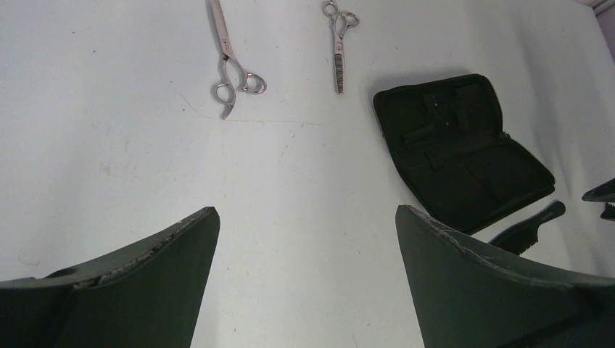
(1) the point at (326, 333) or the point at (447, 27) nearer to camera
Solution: That would be the point at (326, 333).
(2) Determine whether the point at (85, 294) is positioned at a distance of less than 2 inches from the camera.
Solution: No
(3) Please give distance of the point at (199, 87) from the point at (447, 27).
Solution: approx 16.7 inches
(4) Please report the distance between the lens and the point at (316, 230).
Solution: About 13.4 inches from the camera.
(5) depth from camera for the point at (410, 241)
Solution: It's about 5.1 inches away.
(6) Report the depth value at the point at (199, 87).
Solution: 13.6 inches, roughly.
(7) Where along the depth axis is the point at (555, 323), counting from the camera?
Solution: Close to 2.2 inches.
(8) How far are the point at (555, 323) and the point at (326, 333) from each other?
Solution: I get 11.4 inches.
